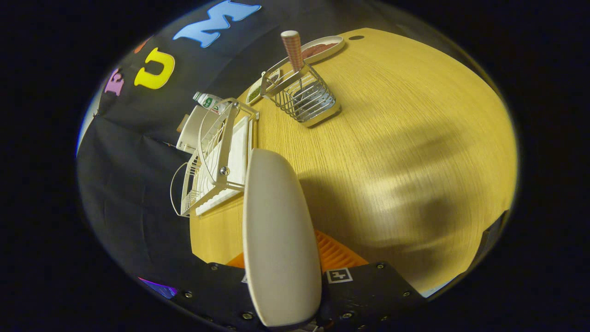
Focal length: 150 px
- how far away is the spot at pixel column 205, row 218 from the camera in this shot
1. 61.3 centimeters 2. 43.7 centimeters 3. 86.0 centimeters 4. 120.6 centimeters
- 2
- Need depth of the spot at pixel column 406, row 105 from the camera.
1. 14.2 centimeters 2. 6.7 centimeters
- 1
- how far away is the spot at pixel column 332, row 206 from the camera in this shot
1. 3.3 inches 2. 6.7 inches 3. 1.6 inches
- 2
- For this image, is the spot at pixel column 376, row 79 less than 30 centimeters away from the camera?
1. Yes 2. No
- 1
